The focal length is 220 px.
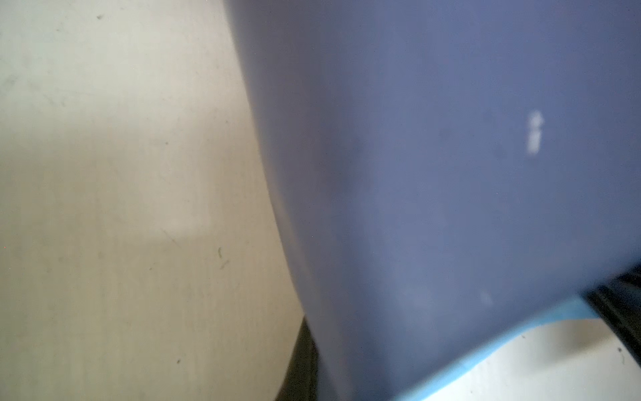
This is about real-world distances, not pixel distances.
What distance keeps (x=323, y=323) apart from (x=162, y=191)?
0.264ft

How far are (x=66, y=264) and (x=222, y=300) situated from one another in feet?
0.185

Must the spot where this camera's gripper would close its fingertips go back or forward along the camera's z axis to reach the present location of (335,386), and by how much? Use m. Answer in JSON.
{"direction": "back", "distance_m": 0.035}

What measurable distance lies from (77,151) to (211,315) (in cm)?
7.8

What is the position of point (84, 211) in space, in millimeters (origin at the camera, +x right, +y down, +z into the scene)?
(-89, 4, 84)

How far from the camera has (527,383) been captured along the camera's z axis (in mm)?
111

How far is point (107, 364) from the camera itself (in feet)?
0.270

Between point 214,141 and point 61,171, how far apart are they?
0.179 ft

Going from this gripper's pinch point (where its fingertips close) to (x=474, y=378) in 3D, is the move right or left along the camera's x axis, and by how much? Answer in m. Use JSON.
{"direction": "right", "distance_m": 0.075}

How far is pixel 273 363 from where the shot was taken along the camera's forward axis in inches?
3.72

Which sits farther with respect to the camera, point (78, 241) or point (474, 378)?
point (474, 378)

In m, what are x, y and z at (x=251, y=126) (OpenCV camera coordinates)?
(-0.030, -0.030, 0.097)

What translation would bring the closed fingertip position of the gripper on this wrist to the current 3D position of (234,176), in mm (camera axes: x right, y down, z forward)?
(-36, -60, 1)

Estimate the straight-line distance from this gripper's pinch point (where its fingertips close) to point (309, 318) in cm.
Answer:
1.0

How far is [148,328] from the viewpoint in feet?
0.281

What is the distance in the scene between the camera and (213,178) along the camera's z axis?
93 millimetres

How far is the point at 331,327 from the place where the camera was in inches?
3.83

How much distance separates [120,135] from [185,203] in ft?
0.113

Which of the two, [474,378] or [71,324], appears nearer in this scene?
[71,324]

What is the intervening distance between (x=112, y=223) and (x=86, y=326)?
36 millimetres

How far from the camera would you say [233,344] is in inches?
3.61

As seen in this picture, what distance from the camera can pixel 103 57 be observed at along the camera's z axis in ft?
0.288

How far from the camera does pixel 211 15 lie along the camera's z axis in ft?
0.317

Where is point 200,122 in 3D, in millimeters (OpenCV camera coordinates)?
(-50, -31, 93)
